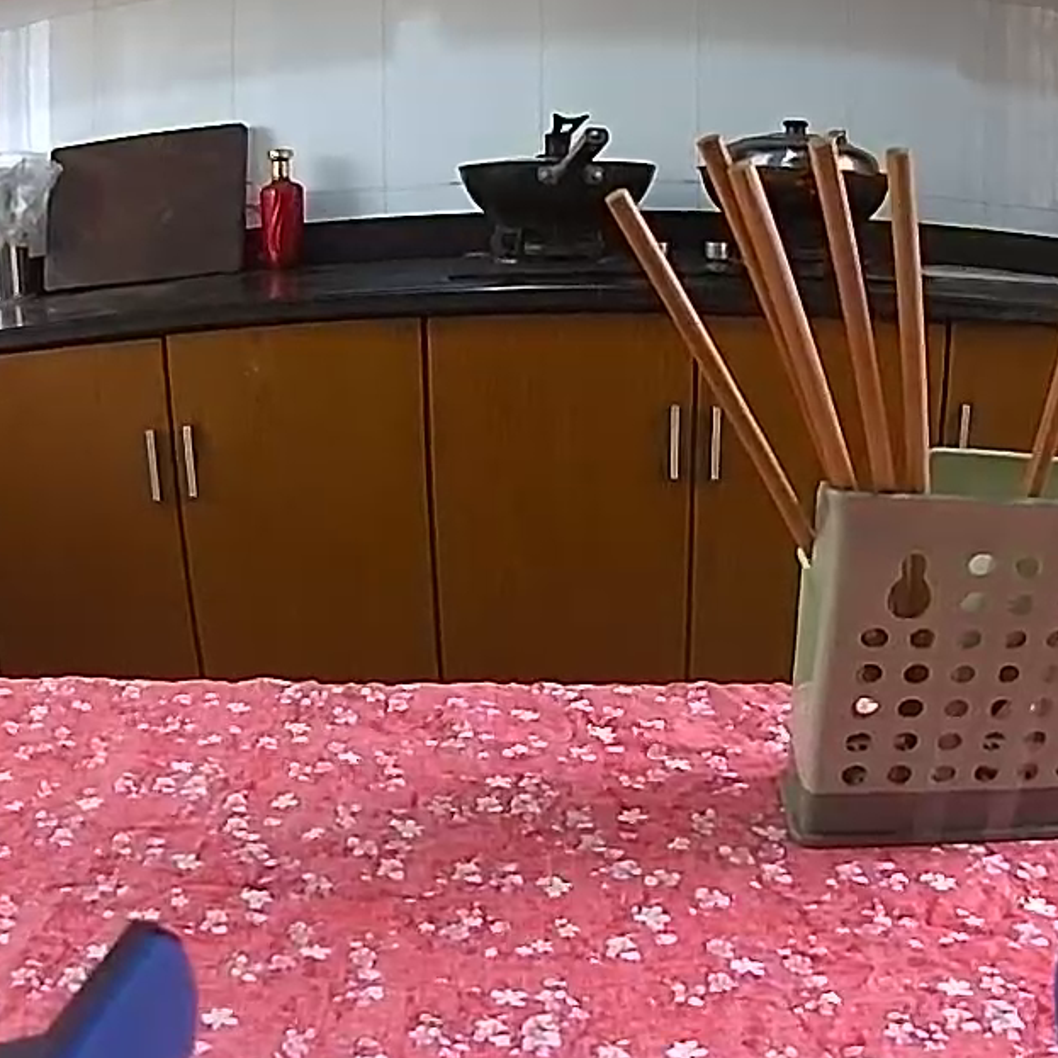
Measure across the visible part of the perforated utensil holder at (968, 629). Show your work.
True size ≈ 15.5 cm
Opposite edges: (960, 842), (993, 453)
Size in pixels = √((993 - 960)² + (842 - 453)²) = 390 px
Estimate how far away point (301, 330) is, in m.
1.347
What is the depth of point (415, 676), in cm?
157.1
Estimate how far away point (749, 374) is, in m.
1.436
